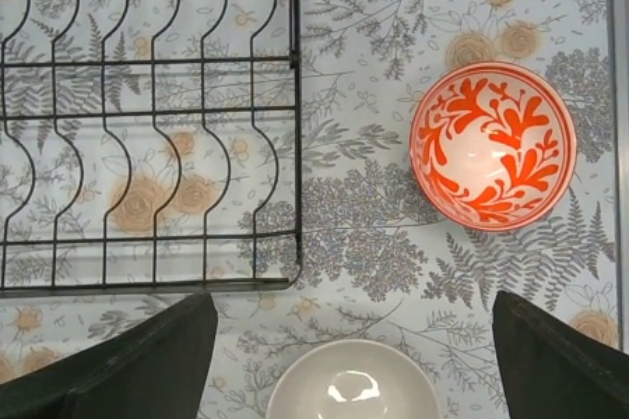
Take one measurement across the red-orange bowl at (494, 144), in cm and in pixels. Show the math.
Physical size ≈ 11.4 cm
Opposite edges: (493, 63), (493, 231)
Size in pixels = 231 - 63 = 168 px
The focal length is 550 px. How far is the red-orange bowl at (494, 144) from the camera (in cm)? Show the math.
Depth = focal length * physical size / size in pixels = 550 * 11.4 / 168 = 37.3 cm
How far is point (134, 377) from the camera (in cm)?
9.6
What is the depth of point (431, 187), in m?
0.379
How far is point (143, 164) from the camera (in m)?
0.414
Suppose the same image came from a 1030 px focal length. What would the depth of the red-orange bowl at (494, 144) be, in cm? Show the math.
Depth = focal length * physical size / size in pixels = 1030 * 11.4 / 168 = 69.9 cm
